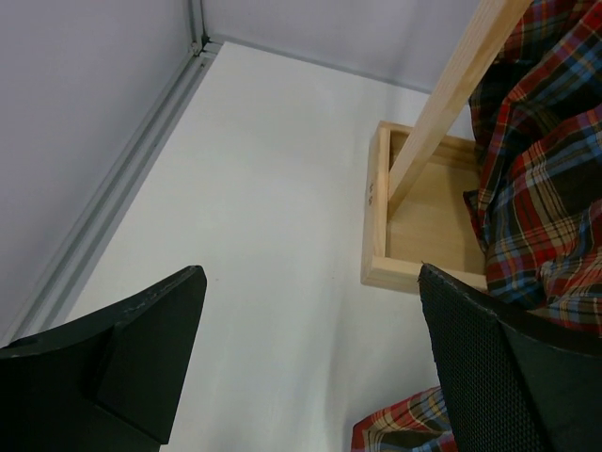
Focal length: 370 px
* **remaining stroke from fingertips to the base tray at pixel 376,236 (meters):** 0.18
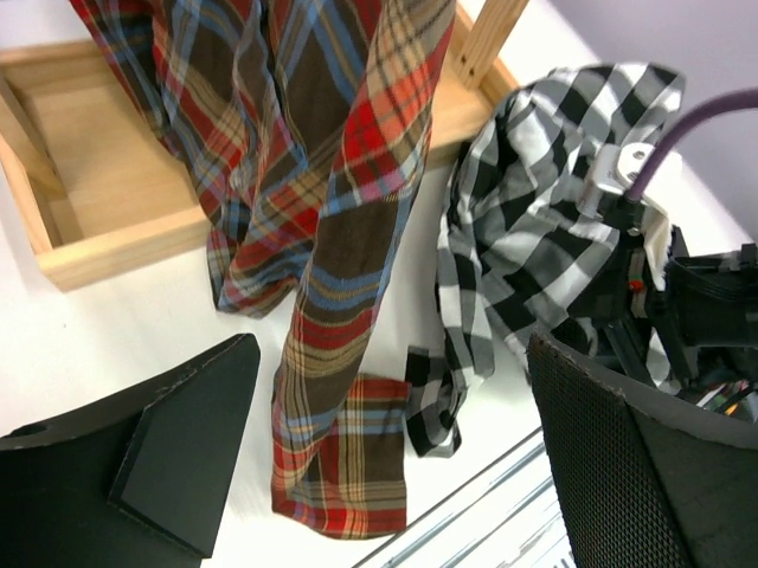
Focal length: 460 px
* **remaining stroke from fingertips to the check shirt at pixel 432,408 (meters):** 0.09
